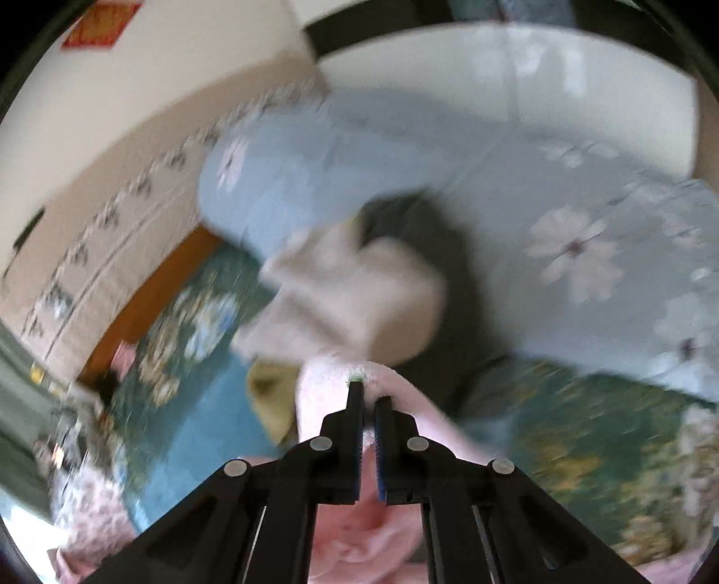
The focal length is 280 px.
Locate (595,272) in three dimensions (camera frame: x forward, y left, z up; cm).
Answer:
(34.7, -39.6, 7.3)

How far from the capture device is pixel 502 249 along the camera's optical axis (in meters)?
0.442

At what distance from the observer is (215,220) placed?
761 mm

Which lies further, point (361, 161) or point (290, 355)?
point (361, 161)

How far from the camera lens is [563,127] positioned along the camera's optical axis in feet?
2.483

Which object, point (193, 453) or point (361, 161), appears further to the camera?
point (361, 161)

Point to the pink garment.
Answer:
(324, 387)

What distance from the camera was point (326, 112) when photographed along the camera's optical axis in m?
0.715

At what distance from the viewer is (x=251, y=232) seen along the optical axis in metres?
0.675

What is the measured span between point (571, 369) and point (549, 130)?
1156 millimetres

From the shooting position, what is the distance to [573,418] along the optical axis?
0.963 ft

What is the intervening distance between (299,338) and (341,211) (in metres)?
0.363

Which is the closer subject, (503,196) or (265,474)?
(265,474)

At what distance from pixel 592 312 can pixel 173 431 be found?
34.01 inches

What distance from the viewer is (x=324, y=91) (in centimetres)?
116.5

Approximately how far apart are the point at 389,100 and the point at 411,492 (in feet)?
4.101

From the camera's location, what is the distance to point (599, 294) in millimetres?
326

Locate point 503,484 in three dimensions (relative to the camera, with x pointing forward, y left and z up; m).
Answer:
(0.060, -0.040, -0.048)
